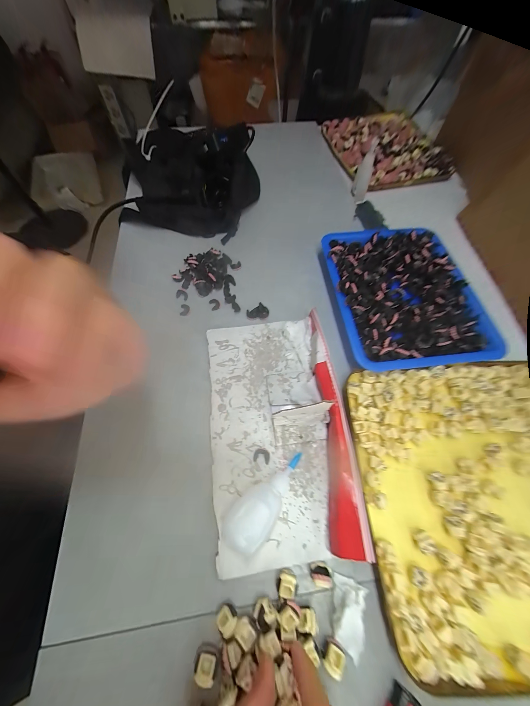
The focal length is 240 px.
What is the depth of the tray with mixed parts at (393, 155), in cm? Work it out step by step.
Edges: (321, 125), (454, 172)
Real size ≈ 29.4 cm
Apparent size = √((454 - 321)² + (172 - 125)²) = 141 px
Distance from the camera = focal length × real size / apparent size = 240 × 29.4 / 141 = 50.0 cm
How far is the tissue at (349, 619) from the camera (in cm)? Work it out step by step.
Edges: (357, 583), (355, 665)
Real size ≈ 6.4 cm
Apparent size = √((357 - 355)² + (665 - 583)²) = 82 px
Distance from the camera = focal length × real size / apparent size = 240 × 6.4 / 82 = 18.7 cm
